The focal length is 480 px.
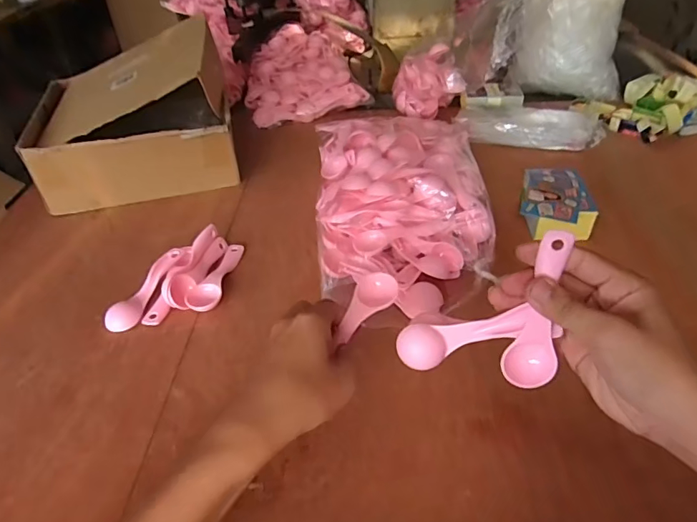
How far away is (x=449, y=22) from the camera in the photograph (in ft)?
3.51

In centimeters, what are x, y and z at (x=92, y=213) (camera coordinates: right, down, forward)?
(-35.4, -6.6, 66.2)

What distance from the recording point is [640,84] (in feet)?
2.70

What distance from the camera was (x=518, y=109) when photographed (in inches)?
31.55

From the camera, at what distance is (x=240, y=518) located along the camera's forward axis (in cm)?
32.5

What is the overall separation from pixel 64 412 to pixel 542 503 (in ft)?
1.27

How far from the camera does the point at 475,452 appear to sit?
361mm

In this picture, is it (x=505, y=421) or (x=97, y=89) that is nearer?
(x=505, y=421)

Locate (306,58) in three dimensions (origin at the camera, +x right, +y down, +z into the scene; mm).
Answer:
(-88, -425, 999)

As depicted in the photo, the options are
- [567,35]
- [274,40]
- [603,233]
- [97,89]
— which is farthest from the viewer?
[274,40]

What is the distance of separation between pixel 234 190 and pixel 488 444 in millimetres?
499

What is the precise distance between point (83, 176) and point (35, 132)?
0.348ft

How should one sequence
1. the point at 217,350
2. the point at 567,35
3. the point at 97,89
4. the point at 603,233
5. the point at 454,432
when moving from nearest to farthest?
the point at 454,432, the point at 217,350, the point at 603,233, the point at 97,89, the point at 567,35

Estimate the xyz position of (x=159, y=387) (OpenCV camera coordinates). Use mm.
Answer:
(-168, 113, 424)

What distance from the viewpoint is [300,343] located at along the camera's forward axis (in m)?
0.32

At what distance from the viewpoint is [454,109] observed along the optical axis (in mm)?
853

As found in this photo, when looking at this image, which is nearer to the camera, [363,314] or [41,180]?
[363,314]

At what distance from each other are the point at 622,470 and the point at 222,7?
128.3cm

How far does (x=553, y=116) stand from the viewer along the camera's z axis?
76.0 cm

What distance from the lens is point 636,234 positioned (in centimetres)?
55.9

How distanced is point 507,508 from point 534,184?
1.238 ft

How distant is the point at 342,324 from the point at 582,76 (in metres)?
0.71

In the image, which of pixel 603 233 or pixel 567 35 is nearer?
pixel 603 233
